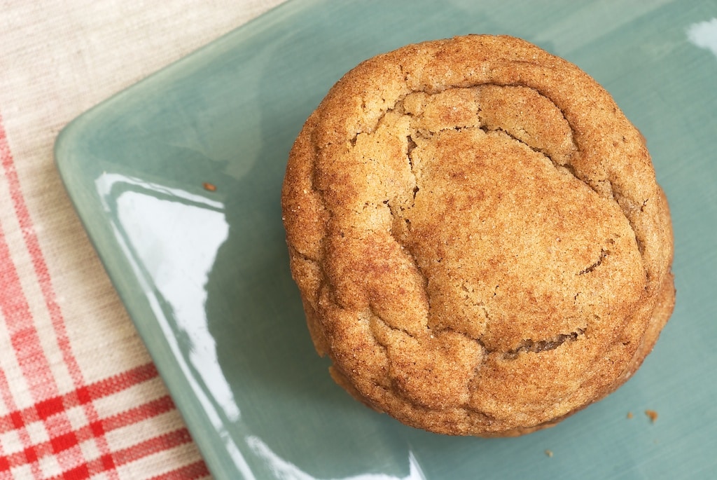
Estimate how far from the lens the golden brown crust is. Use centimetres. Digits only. 20.3
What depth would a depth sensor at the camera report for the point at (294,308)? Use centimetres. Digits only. 26.2
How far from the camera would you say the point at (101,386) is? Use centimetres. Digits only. 27.3
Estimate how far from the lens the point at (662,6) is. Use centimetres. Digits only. 25.8
